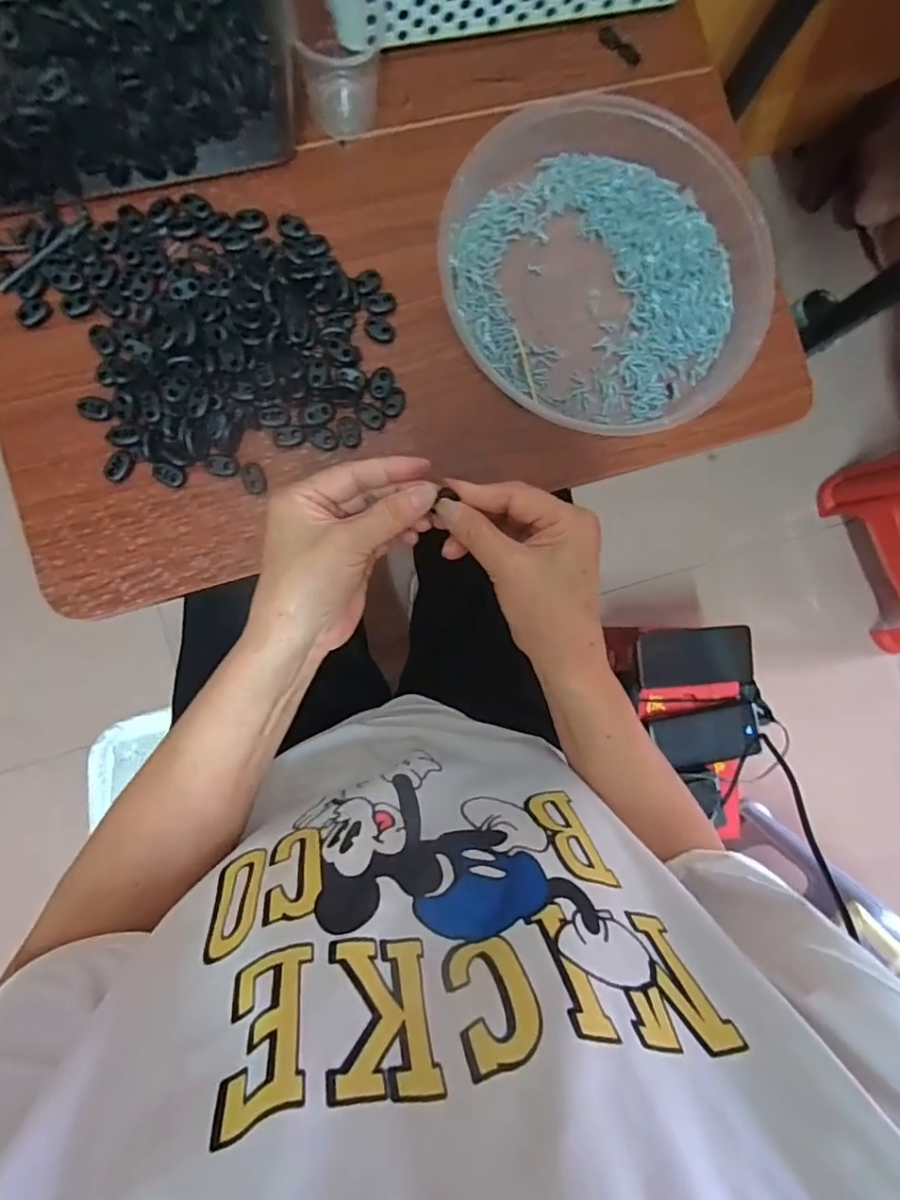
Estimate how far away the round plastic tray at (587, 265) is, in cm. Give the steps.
Opposite edges: (606, 93), (606, 436)
True span: about 24.6 cm
Span in the image = 436 - 93 = 343 px
Focal length: about 560 px
Depth = focal length * true span / span in the image = 560 * 24.6 / 343 = 40.2 cm
